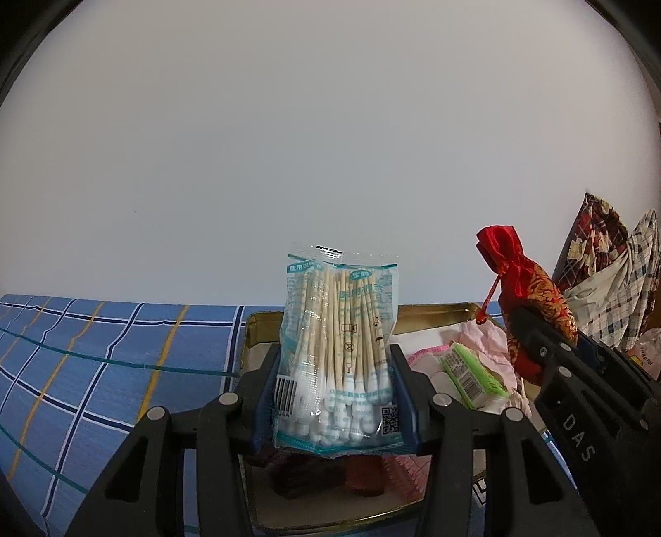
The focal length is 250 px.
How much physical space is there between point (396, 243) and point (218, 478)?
31.2 cm

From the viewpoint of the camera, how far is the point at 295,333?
0.10 metres

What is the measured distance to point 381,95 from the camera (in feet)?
0.72

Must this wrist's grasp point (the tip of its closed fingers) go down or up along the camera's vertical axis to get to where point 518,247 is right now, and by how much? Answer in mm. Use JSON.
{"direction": "up", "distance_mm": 56}

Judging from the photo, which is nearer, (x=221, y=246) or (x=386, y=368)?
(x=386, y=368)

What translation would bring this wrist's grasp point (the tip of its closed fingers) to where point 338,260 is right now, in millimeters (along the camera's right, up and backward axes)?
(4, 46, -9)

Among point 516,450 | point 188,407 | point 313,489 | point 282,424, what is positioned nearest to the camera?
point 516,450

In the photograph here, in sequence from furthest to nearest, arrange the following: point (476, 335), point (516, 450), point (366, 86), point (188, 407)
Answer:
point (476, 335) > point (366, 86) > point (188, 407) > point (516, 450)

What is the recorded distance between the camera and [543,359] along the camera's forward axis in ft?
0.30

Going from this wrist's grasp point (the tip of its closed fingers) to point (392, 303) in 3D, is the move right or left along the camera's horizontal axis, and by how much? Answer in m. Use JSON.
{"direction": "right", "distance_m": 0.029}

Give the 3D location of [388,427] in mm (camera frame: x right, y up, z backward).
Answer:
(20, -53, -79)

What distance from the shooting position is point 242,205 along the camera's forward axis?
256 millimetres

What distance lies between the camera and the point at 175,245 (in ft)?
0.85

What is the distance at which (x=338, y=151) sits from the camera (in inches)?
9.74

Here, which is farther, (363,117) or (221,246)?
(221,246)

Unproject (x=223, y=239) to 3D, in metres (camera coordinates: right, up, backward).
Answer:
(-0.125, 0.047, -0.271)

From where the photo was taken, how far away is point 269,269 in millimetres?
301

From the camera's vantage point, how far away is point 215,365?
22.6cm

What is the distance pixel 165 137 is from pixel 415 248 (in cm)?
33.7

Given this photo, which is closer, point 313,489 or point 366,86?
point 313,489

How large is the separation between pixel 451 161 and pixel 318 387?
1.018ft

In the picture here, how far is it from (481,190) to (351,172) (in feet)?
0.64

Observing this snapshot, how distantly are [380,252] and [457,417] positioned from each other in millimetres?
268

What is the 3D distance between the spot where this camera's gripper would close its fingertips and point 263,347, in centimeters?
13.1

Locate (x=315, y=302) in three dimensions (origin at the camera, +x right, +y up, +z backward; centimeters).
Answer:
(-0.8, -1.0, -11.6)

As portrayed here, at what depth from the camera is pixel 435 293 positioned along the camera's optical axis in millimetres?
375

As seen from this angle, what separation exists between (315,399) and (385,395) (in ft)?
0.09
